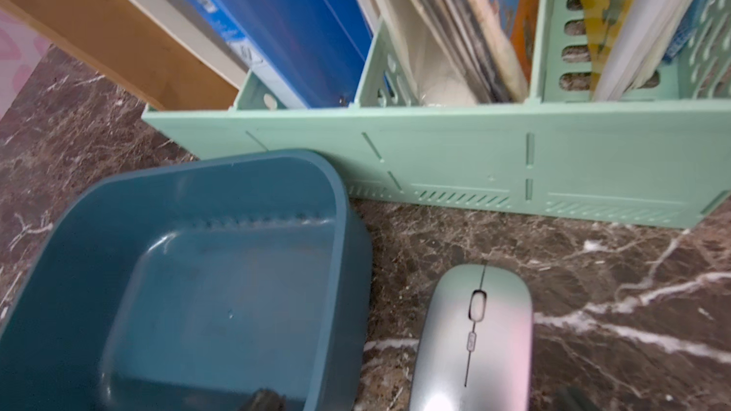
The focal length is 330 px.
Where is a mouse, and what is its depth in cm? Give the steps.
Location: (468, 404)
Opposite edges: (412, 383), (529, 393)
Span in pixels = √((529 - 412)² + (393 - 383)²) = 117 px
Real span ≈ 5.6 cm
Depth = focal length × real span / span in pixels = 330 × 5.6 / 117 = 15.8 cm
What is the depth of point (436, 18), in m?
0.130
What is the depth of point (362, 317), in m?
0.192
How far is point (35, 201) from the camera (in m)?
0.394
